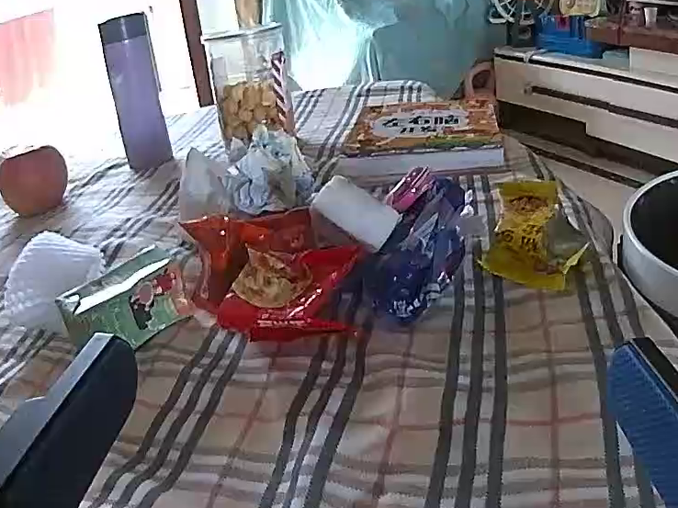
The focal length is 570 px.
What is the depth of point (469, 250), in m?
0.389
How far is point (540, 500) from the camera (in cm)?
19.8
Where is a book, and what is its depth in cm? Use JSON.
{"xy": [446, 136], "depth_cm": 56.5}
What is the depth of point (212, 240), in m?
0.358
